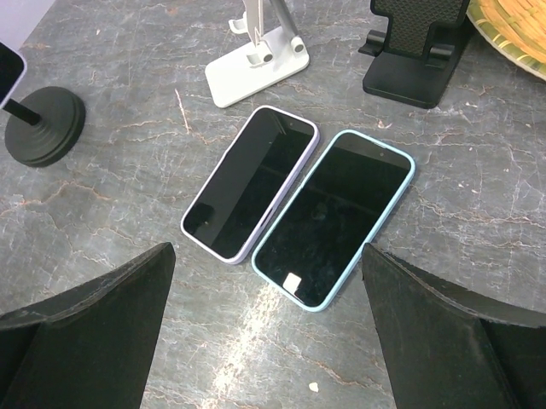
Q: If the robot grabbed at the view's centre and missed the black phone stand at (418, 53), on which side of the black phone stand at (418, 53) did that attempt land, right or left?
A: left
Q: Pulling the black phone stand at (418, 53) toward the side edge of the photo it's closest to: left or right?
A: right
